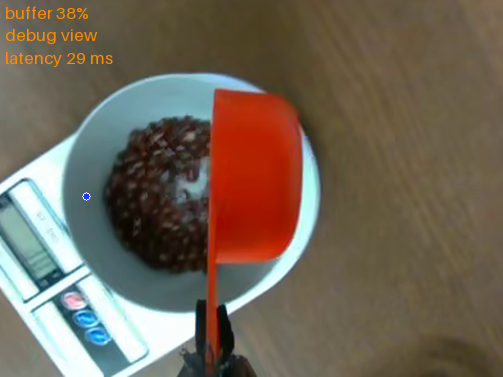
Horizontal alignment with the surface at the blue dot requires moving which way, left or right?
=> Left!
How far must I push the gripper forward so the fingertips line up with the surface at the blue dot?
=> Still 14.1 cm.
